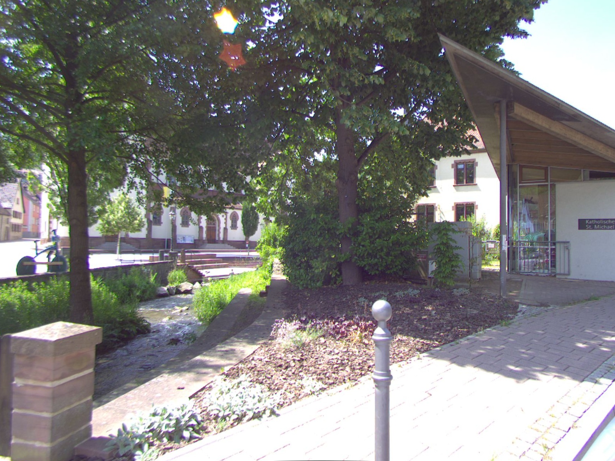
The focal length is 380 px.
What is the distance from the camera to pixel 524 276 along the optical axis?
35.3 ft

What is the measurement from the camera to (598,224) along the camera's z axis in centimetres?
1113

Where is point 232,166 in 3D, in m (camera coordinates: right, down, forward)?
(-2.59, -2.14, 13.33)

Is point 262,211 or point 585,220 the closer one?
point 585,220

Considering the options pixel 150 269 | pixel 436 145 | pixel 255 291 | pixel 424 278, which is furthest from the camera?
pixel 150 269

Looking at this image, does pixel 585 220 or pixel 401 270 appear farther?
pixel 585 220

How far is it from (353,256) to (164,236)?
161 feet

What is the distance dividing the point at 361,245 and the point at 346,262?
0.87 m

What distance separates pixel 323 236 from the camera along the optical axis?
9675mm

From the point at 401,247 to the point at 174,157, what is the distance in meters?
6.64

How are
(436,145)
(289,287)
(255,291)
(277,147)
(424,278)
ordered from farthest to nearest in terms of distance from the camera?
(255,291) → (277,147) → (436,145) → (289,287) → (424,278)

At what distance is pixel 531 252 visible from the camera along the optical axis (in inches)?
483

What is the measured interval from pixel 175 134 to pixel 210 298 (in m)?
6.79

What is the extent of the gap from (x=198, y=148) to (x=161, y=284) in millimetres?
16469

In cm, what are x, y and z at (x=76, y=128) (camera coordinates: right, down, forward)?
(-505, -216, 854)

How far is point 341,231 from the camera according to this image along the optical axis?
9.50 m

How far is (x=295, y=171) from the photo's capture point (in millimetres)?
15714

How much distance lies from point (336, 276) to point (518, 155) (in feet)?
24.0

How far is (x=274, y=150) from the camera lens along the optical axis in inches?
512

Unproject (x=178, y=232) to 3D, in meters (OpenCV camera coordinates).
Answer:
(-18.50, 0.24, 55.47)

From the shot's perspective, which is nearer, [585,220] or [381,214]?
[381,214]

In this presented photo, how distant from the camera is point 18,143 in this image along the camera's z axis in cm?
1367

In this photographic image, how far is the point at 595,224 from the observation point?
440 inches
